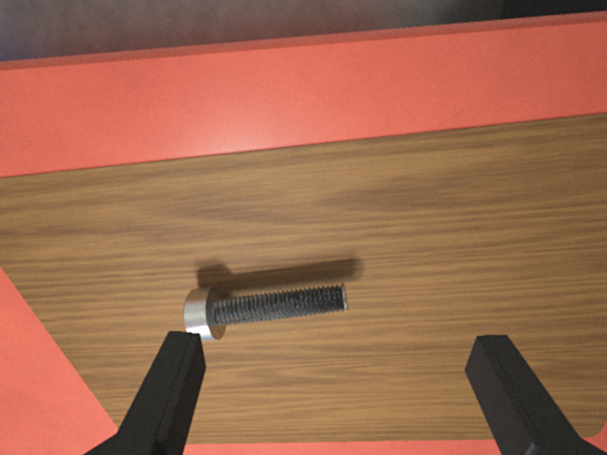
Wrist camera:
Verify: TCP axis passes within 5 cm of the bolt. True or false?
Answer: false
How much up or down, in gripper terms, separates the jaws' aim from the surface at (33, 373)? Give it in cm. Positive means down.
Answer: 22.1
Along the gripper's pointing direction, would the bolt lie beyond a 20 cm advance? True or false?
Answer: false
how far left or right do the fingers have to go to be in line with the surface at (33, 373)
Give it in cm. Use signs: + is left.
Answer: 26.6
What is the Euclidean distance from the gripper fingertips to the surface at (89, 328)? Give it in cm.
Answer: 28.8
